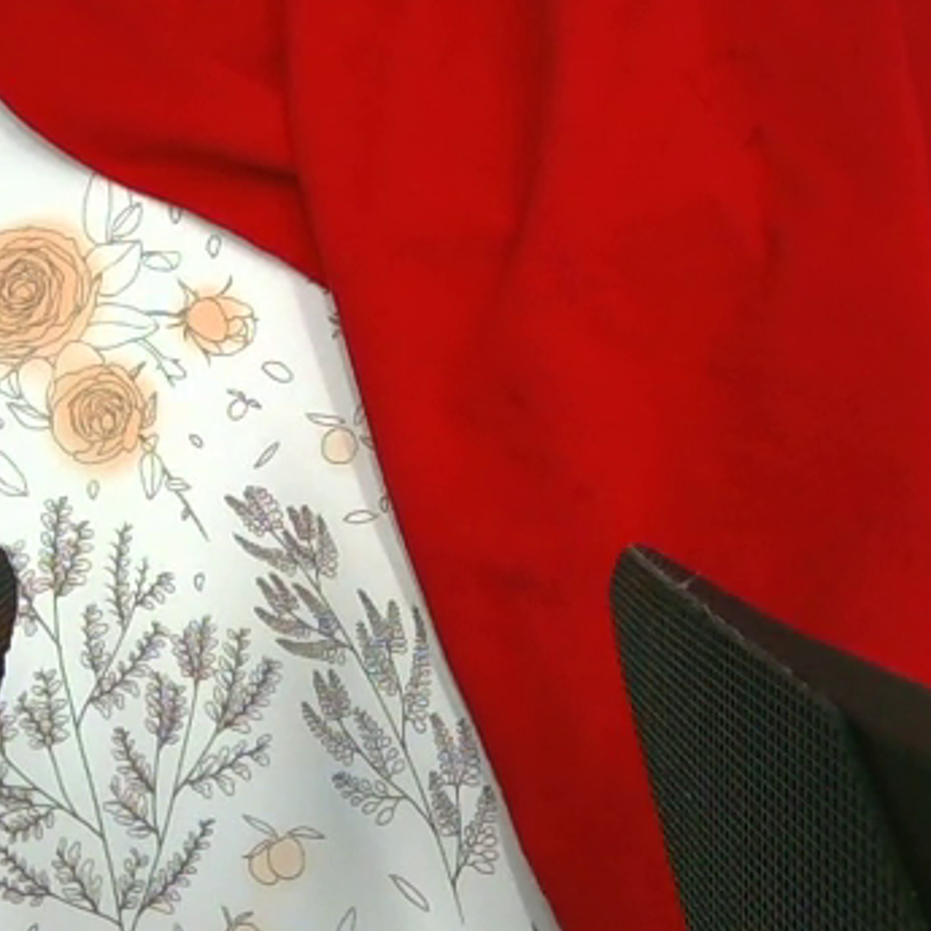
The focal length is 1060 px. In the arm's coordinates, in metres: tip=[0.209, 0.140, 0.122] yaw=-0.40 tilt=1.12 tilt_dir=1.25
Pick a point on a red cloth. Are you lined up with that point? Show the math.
Red cloth: pixel (632, 87)
Spot straight below the gripper: (385, 624)
Gap right in the picture: about 0.062 m
Gap up in the picture: about 0.122 m
Picture right, in the arm's axes = (cos(yaw), sin(yaw)) = (cos(-0.40), sin(-0.40)) = (0.921, -0.389)
Picture up, in the arm's axes = (-sin(yaw), cos(yaw)) = (0.389, 0.921)
Move = gap right * picture right + gap up * picture up = 0.062 * (0.921, -0.389) + 0.122 * (0.389, 0.921) = (0.105, 0.088) m
Goal = tip + move = (0.209, 0.140) + (0.105, 0.088) = (0.314, 0.228) m
Distance to move = sqrt(0.105^2 + 0.088^2) = 0.137 m
Lined up (within 0.02 m)? 0.137 >= 0.02, so no
